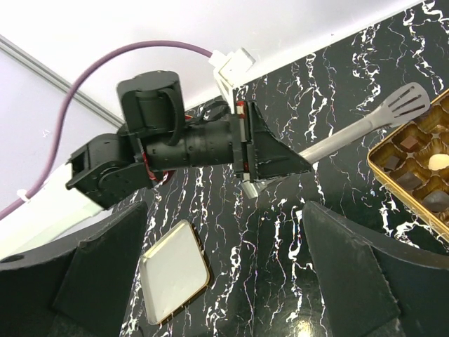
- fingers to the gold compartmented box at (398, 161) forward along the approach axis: 8 inches
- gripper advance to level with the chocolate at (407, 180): 7 inches
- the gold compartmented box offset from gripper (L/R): right 11 inches
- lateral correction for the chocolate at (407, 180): right
